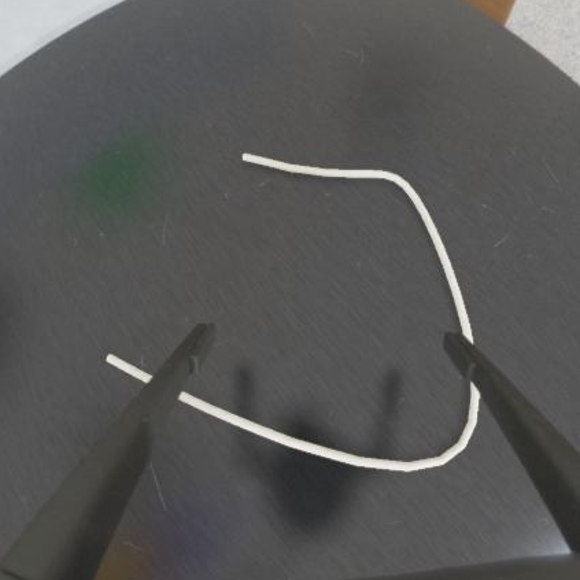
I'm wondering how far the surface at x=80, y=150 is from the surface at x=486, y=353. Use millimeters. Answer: 284
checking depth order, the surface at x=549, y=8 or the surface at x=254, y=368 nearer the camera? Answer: surface at x=254, y=368
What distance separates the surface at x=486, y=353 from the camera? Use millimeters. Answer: 180
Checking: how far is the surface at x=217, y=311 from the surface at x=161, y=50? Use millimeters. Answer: 233
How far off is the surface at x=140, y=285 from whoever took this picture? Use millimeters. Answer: 197
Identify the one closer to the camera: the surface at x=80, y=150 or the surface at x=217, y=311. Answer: surface at x=217, y=311
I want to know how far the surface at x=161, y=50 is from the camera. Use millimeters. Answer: 267
